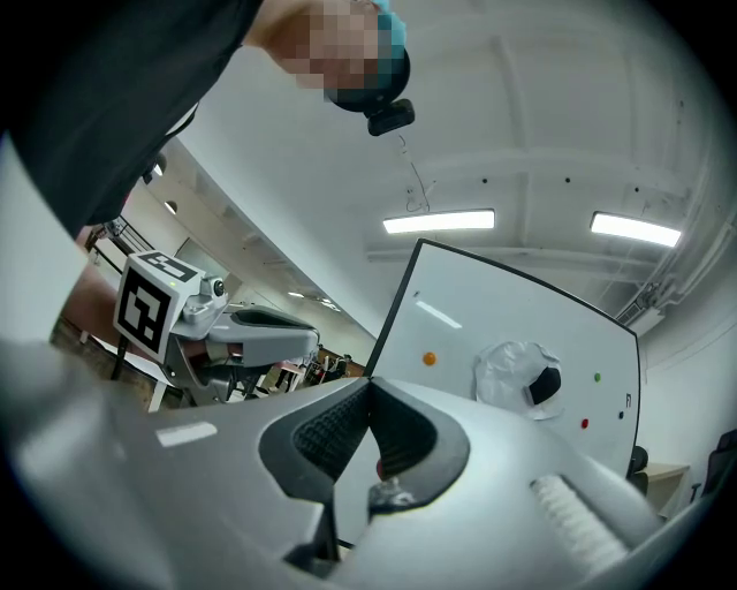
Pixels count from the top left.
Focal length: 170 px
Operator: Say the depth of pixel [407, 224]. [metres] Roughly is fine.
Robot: 1.94m.
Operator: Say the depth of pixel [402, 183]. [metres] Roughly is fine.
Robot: 2.30m.
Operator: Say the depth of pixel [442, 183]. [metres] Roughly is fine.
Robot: 2.10m.
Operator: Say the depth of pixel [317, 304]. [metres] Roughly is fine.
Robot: 5.41m.
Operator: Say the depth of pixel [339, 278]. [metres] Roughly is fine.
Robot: 3.96m.
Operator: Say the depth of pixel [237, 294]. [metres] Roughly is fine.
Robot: 4.94m.
